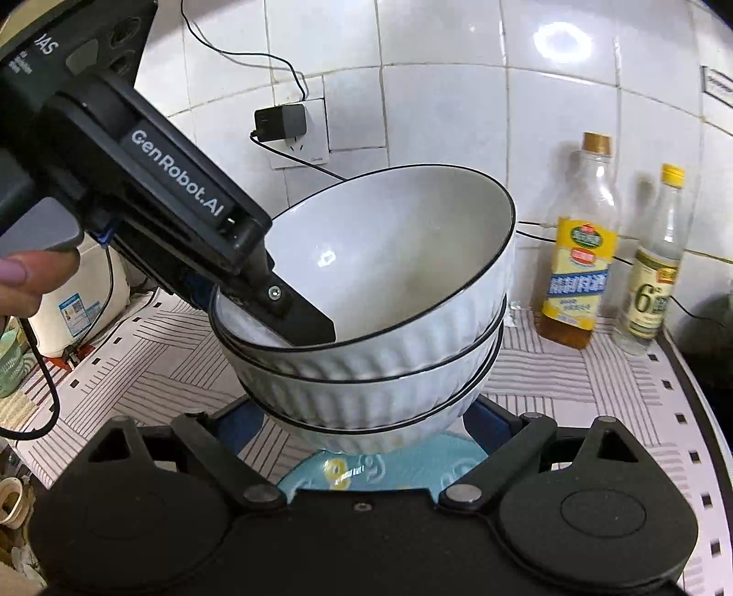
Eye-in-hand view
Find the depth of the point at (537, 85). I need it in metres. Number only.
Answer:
0.289
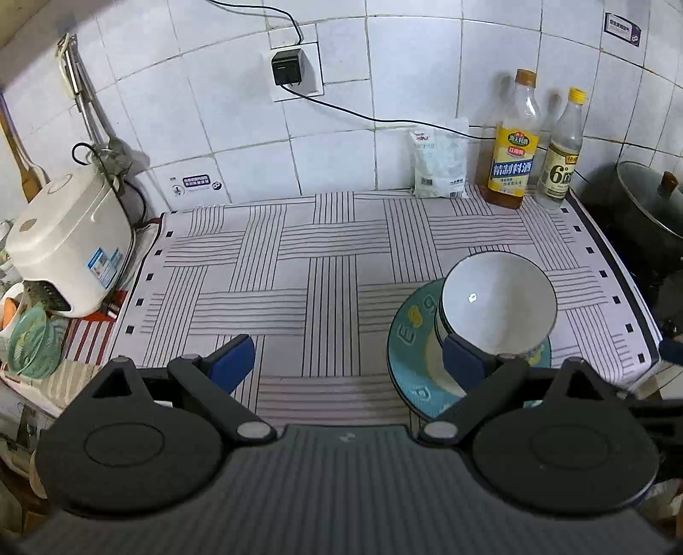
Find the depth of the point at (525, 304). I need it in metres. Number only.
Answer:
0.277
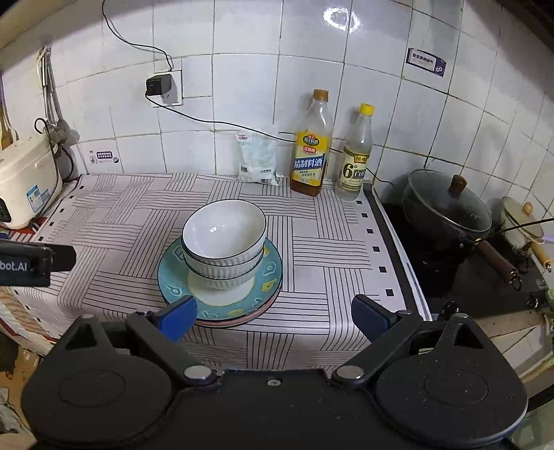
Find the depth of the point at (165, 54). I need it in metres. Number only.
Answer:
0.450
